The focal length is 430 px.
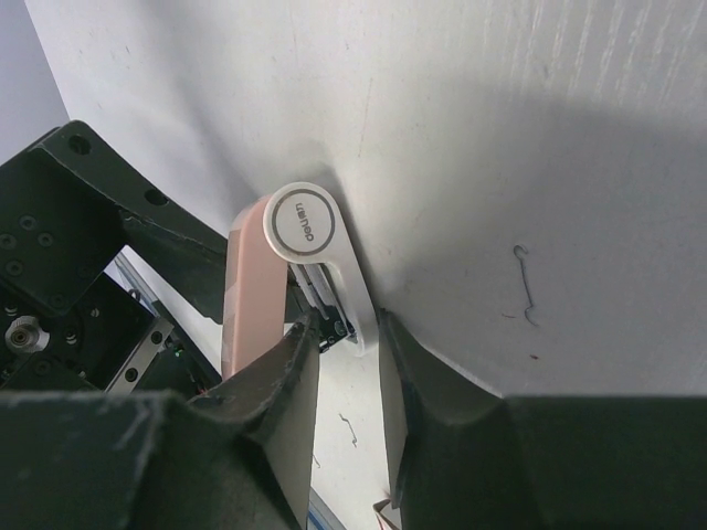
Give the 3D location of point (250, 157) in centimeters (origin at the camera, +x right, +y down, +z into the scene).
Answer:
(-4.5, -4.7, 18.4)

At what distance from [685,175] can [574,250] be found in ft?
0.079

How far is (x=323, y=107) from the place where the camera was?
0.438 ft

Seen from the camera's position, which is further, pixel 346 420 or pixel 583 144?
pixel 346 420

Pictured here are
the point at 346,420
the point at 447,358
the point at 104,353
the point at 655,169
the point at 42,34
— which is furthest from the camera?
the point at 42,34

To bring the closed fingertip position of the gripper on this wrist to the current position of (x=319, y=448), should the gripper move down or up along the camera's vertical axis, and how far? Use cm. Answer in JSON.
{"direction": "down", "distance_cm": 9.3}

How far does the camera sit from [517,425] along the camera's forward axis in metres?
0.035

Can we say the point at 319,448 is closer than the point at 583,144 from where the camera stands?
No

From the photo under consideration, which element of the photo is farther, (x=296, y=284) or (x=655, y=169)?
(x=296, y=284)

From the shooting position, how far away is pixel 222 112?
0.187 metres

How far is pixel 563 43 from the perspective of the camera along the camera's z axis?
75 millimetres

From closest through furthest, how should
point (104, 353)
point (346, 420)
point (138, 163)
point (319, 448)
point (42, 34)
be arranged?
point (104, 353)
point (346, 420)
point (319, 448)
point (138, 163)
point (42, 34)

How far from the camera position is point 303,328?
0.402 feet

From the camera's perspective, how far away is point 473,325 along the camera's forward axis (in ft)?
0.394

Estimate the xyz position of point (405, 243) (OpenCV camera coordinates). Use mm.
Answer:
(15, -7, 128)

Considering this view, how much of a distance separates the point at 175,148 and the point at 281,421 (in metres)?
0.229

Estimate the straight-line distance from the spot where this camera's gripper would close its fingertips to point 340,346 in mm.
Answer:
42

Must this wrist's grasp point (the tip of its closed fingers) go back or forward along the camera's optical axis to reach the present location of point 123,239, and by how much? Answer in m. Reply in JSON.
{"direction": "forward", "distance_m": 0.031}

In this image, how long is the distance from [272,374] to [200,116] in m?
0.162

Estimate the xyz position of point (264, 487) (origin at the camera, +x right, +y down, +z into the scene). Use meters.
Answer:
(-0.013, 0.032, 0.062)

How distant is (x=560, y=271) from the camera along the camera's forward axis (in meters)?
0.093

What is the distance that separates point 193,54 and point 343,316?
0.437ft

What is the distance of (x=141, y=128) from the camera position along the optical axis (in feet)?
0.943

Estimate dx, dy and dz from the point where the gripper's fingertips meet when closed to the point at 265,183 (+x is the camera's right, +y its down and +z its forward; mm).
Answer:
(-36, -53, 32)

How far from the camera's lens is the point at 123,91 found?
0.948 feet

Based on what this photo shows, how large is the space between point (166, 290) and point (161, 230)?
307 mm

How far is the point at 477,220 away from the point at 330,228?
0.163 ft
